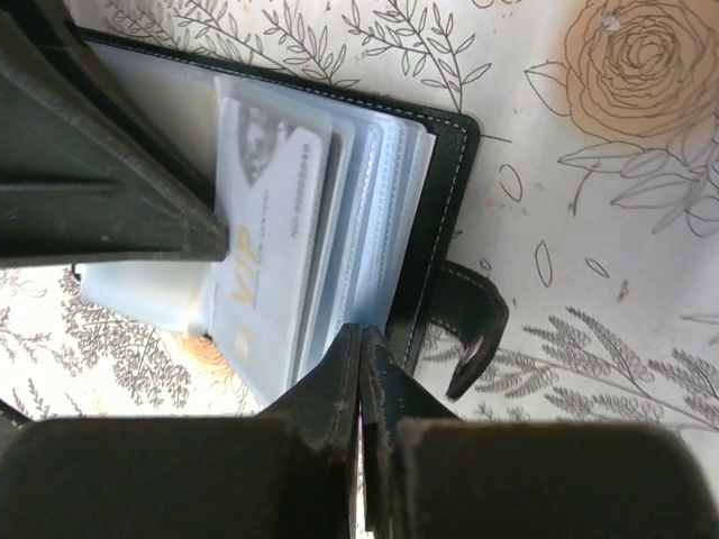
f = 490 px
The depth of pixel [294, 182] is 14.2 centimetres.
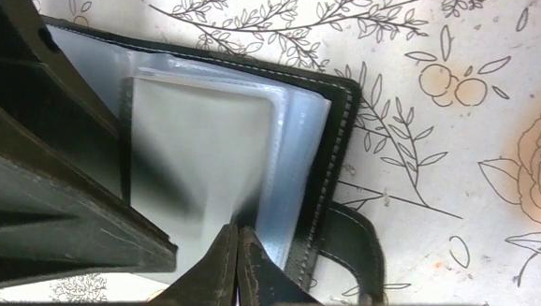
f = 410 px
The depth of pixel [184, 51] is 16.2 centimetres.
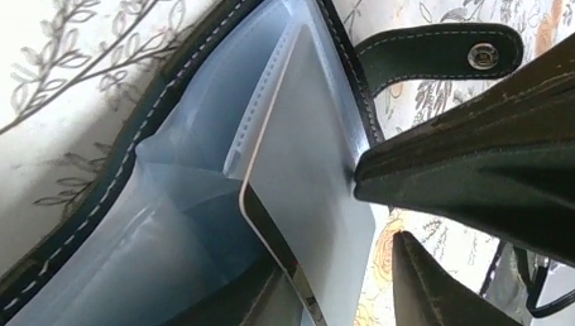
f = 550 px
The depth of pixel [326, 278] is 14.1 centimetres.
